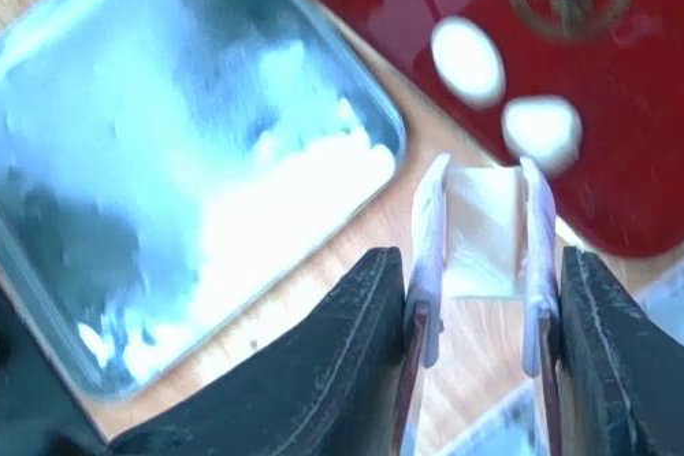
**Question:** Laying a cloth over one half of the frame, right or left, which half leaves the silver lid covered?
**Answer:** left

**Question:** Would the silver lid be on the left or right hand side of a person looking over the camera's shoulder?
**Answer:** left

